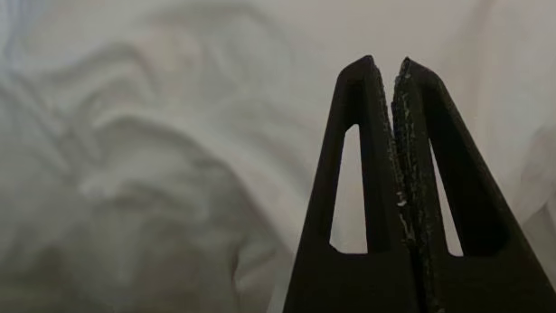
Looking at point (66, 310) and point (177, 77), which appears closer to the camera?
point (177, 77)

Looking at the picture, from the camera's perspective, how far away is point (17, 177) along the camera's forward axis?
497 millimetres

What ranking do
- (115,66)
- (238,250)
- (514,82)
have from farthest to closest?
(238,250) > (115,66) > (514,82)

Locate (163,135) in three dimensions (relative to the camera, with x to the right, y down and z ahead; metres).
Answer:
(-0.080, -0.016, 0.426)

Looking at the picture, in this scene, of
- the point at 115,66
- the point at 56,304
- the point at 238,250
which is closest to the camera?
the point at 115,66

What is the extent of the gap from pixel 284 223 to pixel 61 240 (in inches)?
9.04

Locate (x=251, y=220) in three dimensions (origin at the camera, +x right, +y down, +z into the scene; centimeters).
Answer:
(-2.0, 5.0, 48.7)

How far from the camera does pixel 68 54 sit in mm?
450

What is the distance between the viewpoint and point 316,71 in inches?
15.03

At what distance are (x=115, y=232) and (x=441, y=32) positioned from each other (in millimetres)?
307

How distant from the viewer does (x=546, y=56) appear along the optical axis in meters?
0.359

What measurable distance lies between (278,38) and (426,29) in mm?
102

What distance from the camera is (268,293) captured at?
1.724 feet

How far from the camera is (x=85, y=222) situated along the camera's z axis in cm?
50.3

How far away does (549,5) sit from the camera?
0.365 metres

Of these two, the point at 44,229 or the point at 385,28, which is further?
the point at 44,229

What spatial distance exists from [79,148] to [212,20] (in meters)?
0.152

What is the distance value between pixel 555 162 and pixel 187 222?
28.5 centimetres

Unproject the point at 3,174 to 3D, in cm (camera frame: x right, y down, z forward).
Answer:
(-21.8, 1.2, 50.0)

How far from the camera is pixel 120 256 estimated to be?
0.517 m

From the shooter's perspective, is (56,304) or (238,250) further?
(56,304)

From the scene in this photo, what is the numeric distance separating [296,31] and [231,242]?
19.5 centimetres

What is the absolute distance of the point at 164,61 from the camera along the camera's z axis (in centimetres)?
42.0
